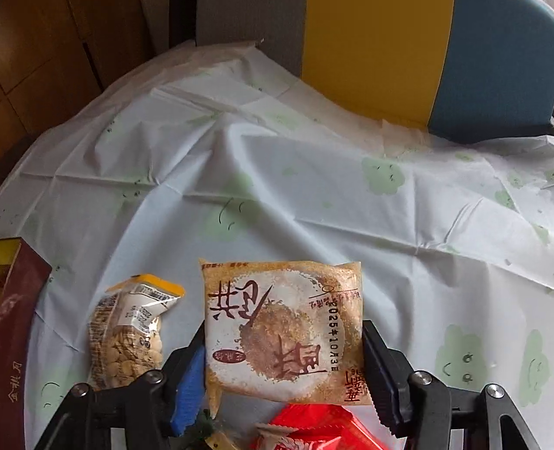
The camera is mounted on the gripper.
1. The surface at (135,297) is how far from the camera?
About 6.0 inches from the camera.
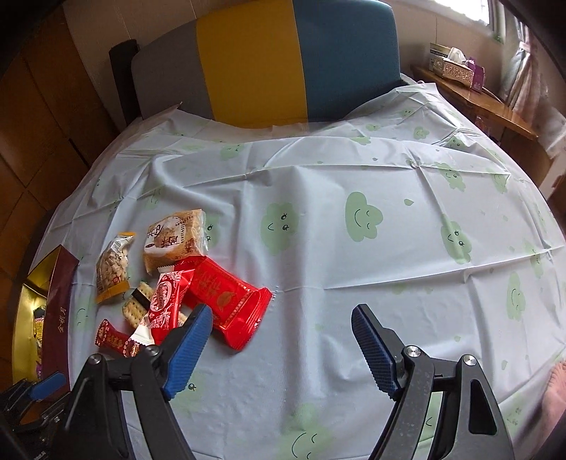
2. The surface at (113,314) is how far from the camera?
About 7.9 inches from the camera.
